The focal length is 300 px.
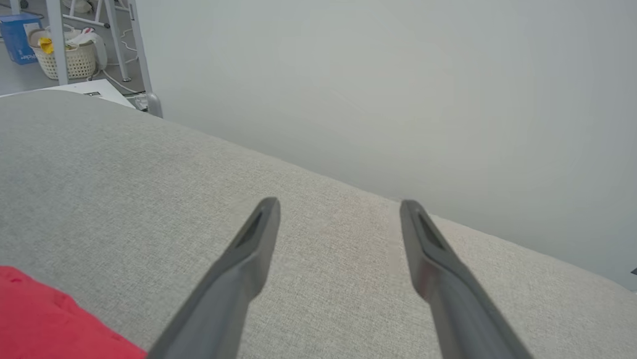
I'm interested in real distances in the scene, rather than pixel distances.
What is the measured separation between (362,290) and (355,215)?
102mm

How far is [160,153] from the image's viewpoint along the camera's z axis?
0.400 metres

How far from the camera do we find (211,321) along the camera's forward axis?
0.066m

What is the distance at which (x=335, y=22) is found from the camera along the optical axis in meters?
0.470

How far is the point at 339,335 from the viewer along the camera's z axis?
243 millimetres

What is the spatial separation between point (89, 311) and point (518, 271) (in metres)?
0.417

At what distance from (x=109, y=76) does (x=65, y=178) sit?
119.0cm

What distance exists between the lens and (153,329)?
0.749 ft

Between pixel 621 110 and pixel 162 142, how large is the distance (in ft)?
1.988

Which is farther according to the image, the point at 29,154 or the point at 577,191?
the point at 577,191

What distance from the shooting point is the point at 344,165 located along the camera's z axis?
23.86 inches

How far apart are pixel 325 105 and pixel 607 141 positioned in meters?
0.421

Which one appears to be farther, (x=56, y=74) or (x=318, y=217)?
(x=56, y=74)

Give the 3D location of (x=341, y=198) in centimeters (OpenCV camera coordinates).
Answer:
(2.8, 2.4, 38.4)

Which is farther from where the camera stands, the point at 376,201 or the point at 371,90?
the point at 371,90

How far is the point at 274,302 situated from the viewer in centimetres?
25.7

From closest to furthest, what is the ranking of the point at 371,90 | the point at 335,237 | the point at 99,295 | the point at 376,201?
1. the point at 99,295
2. the point at 335,237
3. the point at 376,201
4. the point at 371,90

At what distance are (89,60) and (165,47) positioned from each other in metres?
0.850

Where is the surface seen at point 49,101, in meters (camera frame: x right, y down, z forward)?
(-0.431, -0.126, 0.484)

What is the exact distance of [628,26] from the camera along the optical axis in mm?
318

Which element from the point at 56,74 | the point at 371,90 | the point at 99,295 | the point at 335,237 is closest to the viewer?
the point at 99,295

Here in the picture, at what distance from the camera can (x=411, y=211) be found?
9.8 cm

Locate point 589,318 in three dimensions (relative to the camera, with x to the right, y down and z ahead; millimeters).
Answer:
(284, 146, 300)
